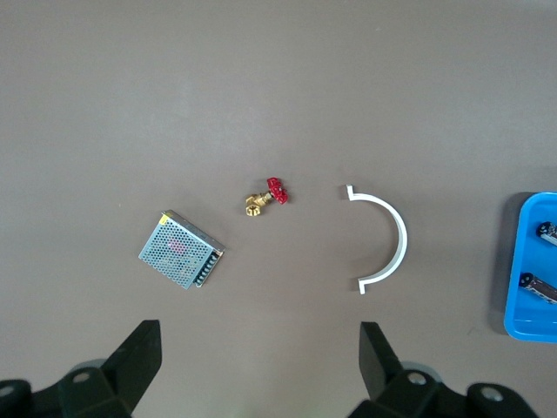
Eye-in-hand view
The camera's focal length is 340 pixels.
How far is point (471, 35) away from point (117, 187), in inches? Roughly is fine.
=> 27
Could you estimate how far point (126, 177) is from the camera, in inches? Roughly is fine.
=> 25
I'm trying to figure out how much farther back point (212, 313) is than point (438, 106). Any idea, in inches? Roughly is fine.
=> 4
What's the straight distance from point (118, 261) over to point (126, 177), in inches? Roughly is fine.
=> 7
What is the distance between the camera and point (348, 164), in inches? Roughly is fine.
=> 24
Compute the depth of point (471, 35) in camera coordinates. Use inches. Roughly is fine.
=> 22
